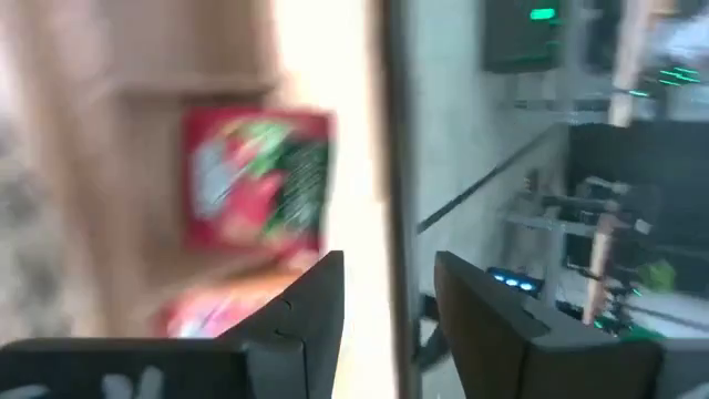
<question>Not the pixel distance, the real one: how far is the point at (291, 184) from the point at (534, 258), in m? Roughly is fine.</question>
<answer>about 3.87 meters</answer>
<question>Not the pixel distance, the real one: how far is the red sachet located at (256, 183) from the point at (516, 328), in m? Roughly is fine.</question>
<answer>about 0.10 meters</answer>
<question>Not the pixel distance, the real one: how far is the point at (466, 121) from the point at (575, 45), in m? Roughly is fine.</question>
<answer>about 0.83 meters</answer>
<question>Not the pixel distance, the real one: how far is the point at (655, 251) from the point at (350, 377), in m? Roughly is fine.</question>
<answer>about 3.78 meters</answer>
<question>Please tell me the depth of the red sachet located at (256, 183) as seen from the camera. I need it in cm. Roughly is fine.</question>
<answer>about 14 centimeters</answer>
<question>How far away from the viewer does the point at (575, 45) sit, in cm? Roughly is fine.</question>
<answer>about 235 centimeters</answer>
